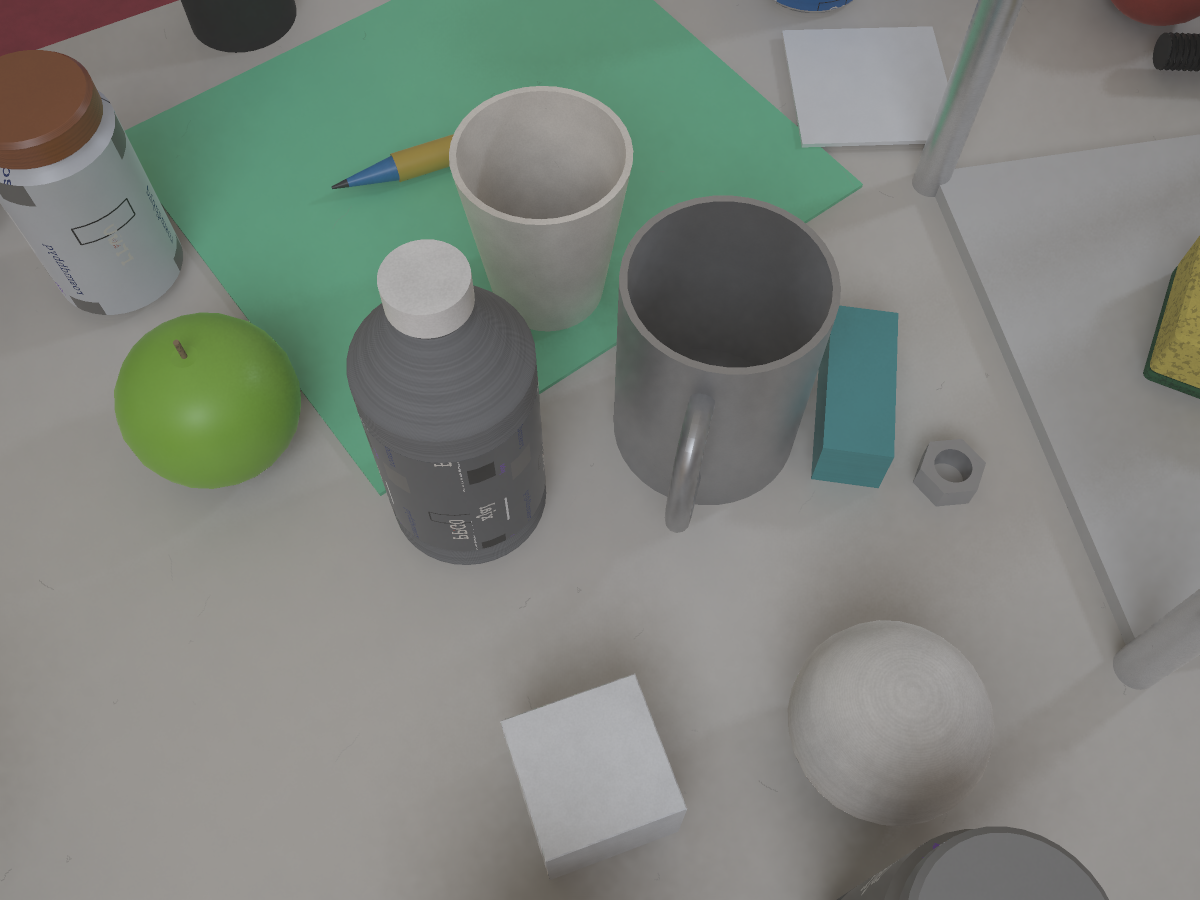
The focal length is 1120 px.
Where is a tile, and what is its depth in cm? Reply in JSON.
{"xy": [864, 84], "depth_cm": 61.4}
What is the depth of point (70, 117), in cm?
44.8
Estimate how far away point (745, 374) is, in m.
0.40
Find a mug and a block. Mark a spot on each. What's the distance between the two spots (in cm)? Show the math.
Mug: pixel (722, 314), depth ≈ 50.7 cm
Block: pixel (593, 775), depth ≈ 39.6 cm
Gap in the image plane ≈ 18.5 cm
Depth gap = 50.7 − 39.6 = 11.1 cm
Straight-line distance = √(gap in the image plane² + depth gap²) = √(18.5² + 11.1²) = 21.6 cm
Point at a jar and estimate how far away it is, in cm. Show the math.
Location: (80, 187)
Edges: (6, 54), (134, 310)
Apparent span = √((134 − 6)² + (310 − 54)²) = 286 px
True span ≈ 12.2 cm
Depth = focal length × true span ÷ apparent span = 1120 × 12.2 ÷ 286 = 47.8 cm
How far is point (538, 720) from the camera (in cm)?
40.5
